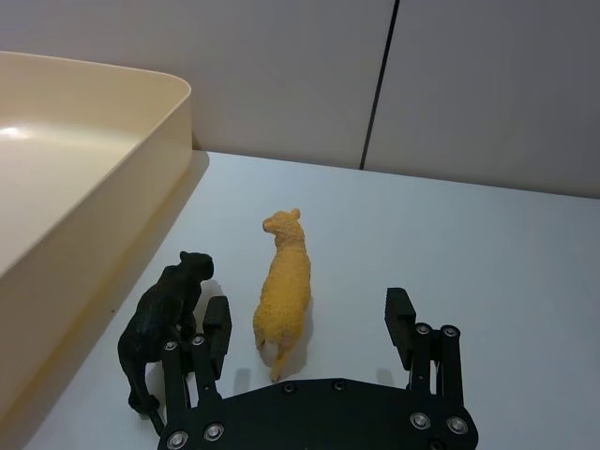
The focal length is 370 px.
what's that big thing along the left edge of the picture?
a cream-colored plastic bin
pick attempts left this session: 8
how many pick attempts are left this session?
there are 8 pick attempts left.
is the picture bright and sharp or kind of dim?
it's a bit dim and slightly soft, but everything is still easy to make out.
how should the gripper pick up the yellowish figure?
gently, around the middle of its body
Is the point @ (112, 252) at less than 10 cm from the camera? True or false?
false
